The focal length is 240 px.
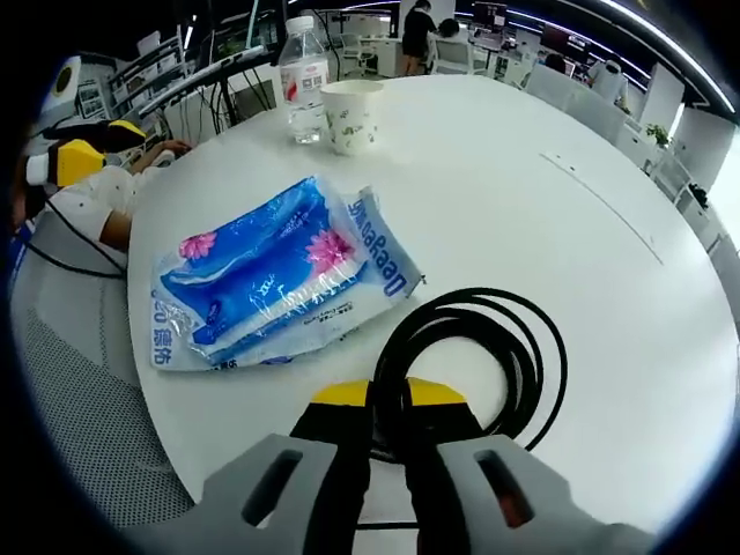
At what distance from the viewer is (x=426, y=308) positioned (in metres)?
0.15

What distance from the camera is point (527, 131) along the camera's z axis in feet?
1.16

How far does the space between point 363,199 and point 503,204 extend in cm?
14.1

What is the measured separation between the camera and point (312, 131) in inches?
10.54

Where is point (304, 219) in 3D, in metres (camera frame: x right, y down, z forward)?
(-0.048, -0.033, 0.148)

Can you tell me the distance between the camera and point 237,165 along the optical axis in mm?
262

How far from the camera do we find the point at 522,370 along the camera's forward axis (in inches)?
4.91

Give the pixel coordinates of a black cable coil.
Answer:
(474,298)

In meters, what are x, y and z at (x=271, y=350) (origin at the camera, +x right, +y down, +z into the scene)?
(-0.064, 0.046, 0.127)

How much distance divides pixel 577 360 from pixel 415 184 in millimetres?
214

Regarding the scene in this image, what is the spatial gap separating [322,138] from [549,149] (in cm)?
38.0

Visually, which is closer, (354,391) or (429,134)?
(354,391)

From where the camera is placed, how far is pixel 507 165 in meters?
0.26

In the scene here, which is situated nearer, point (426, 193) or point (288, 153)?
point (426, 193)

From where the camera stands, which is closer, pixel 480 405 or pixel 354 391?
pixel 354 391

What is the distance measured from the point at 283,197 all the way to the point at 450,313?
129 millimetres

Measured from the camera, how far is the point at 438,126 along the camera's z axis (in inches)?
12.48

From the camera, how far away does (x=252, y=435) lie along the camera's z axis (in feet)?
0.35

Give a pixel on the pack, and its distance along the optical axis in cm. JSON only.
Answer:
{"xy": [272, 283], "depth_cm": 14.4}
